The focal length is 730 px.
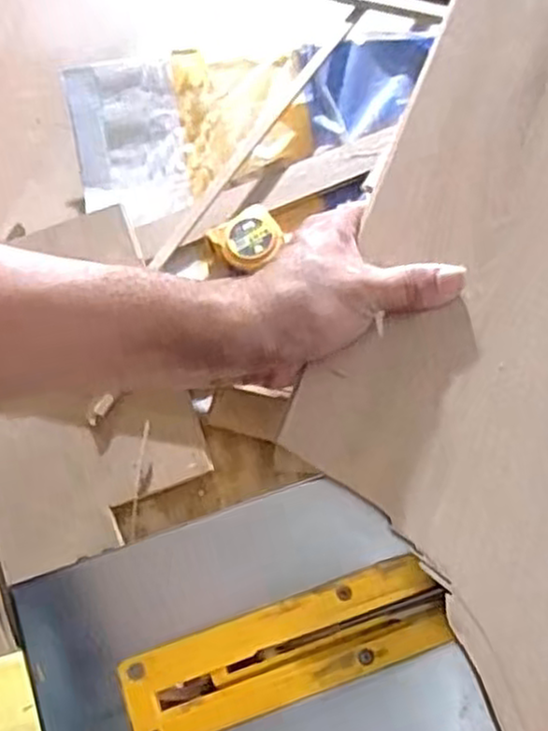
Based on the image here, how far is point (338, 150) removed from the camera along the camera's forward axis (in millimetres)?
794

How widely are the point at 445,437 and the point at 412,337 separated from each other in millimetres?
60

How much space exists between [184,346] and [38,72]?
0.638m

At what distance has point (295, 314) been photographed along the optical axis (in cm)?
37.4

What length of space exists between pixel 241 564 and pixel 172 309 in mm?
138

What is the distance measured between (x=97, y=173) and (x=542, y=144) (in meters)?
0.524

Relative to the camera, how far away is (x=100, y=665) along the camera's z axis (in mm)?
378

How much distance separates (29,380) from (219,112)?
0.532m

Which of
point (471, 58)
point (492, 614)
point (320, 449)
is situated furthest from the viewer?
point (471, 58)

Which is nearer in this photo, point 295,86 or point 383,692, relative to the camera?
point 383,692

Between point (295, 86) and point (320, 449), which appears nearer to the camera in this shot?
point (320, 449)

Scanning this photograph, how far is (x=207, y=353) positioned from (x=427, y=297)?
12.5 centimetres

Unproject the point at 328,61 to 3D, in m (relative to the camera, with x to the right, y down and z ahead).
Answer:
(0.066, -0.329, 0.821)

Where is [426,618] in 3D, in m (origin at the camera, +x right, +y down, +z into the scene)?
(0.081, 0.133, 0.364)

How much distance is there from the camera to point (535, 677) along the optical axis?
337 millimetres

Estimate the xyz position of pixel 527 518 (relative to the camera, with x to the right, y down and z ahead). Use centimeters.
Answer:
(13.5, 8.1, 36.4)

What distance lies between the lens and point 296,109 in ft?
2.656

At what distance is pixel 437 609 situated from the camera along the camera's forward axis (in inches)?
14.38

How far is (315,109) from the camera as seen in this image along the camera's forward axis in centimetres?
81.4

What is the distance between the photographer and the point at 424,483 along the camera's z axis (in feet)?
1.236

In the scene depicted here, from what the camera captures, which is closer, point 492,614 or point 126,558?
point 492,614

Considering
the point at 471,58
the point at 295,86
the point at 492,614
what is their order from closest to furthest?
the point at 492,614, the point at 471,58, the point at 295,86

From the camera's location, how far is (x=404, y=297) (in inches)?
15.53
